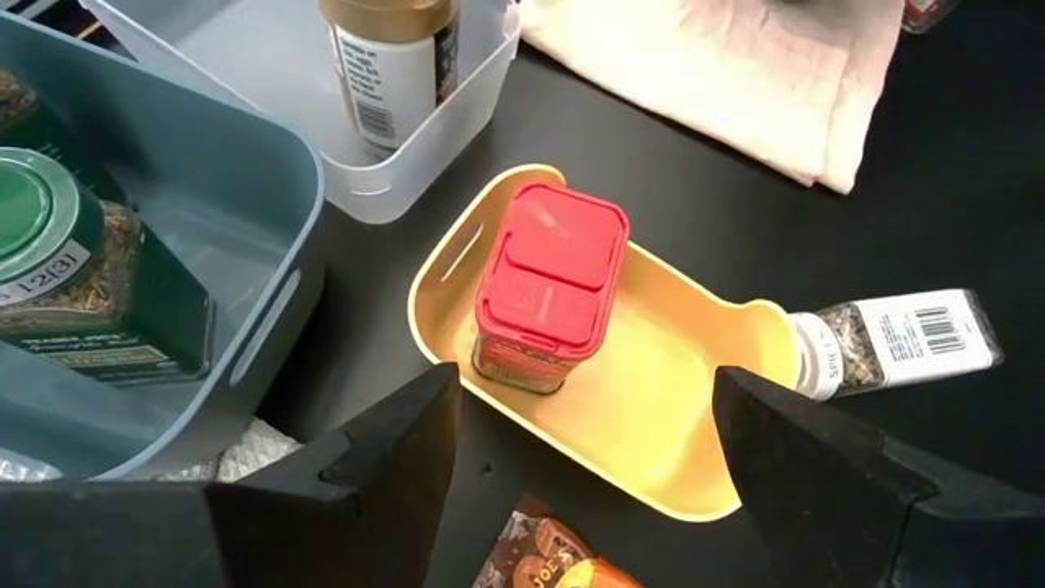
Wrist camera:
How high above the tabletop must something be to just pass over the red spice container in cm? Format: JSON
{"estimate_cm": 8.5}
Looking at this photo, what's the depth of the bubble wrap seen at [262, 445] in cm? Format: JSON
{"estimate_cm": 22.6}
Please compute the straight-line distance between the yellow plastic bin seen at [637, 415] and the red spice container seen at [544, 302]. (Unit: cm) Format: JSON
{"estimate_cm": 10.5}
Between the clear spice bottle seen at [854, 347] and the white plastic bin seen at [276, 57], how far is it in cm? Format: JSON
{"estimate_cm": 34.8}
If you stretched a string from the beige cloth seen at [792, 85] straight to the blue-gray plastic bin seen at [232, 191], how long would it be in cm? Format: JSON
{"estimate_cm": 34.7}
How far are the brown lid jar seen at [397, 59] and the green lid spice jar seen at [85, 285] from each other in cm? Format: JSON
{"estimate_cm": 14.0}
